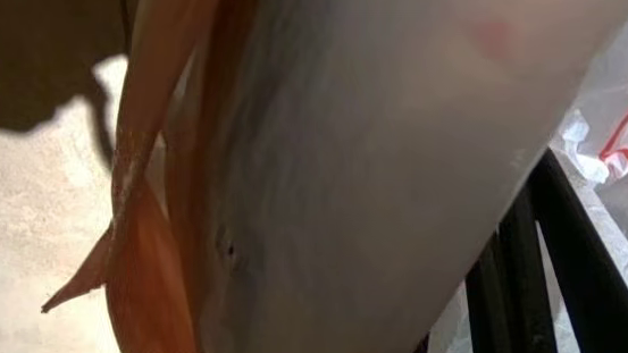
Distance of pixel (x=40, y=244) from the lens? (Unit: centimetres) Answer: 39.7 cm
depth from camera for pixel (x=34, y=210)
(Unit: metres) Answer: 0.389 m
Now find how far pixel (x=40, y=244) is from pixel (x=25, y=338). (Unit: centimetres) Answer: 5.8 cm
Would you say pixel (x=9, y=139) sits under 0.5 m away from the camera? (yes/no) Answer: yes
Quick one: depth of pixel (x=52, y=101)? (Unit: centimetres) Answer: 36.8 cm
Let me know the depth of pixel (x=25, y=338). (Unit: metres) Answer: 0.418 m
